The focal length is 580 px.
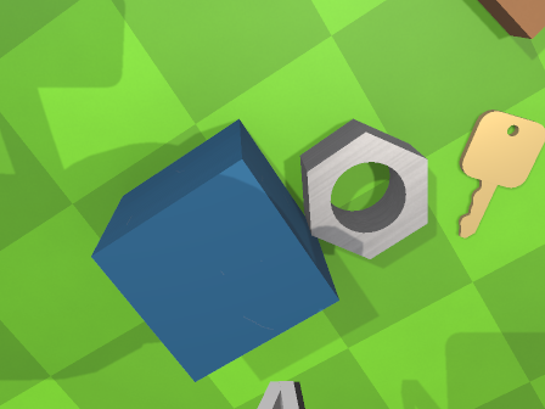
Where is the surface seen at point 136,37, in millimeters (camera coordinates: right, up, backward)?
(-45, 56, -188)

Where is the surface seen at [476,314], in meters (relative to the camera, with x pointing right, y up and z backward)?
(0.079, -0.043, -0.234)

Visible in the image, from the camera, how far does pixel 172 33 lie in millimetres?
189

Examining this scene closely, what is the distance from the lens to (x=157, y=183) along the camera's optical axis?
0.624 ft

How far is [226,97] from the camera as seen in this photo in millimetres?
198

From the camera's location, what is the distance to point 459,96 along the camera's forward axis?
0.667ft

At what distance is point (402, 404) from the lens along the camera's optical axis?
0.247 m

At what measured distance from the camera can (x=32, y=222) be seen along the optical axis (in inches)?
8.20

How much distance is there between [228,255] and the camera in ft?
0.532

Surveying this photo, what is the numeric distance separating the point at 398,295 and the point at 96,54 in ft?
0.469

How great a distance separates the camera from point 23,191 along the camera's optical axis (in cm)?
20.4

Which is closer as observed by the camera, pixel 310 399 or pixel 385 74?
pixel 385 74

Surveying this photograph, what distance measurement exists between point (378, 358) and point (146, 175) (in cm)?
11.9

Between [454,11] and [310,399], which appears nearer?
[454,11]

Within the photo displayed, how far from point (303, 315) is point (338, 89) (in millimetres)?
79

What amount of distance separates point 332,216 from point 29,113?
0.110 m
